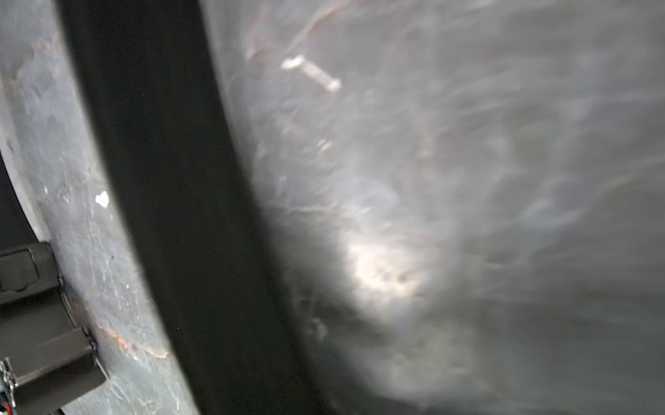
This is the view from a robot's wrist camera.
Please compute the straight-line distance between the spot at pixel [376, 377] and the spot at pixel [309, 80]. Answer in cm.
6.7
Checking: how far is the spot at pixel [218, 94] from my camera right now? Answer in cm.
9.5
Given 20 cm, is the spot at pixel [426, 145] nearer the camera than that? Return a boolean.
true
